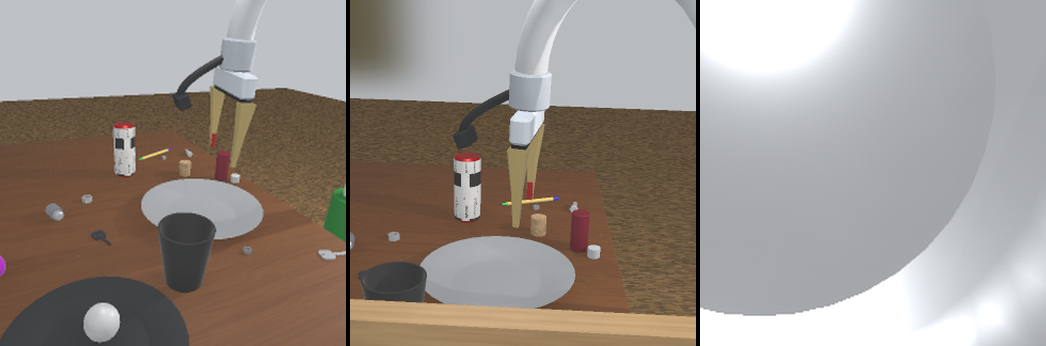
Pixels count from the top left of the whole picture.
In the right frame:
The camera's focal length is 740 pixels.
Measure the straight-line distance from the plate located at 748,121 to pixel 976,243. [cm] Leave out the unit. 8.3
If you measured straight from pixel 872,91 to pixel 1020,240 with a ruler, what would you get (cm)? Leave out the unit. 6.7
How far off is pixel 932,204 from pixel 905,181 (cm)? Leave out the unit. 1.2
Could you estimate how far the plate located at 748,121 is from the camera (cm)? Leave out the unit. 22.2
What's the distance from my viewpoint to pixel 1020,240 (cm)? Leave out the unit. 23.9
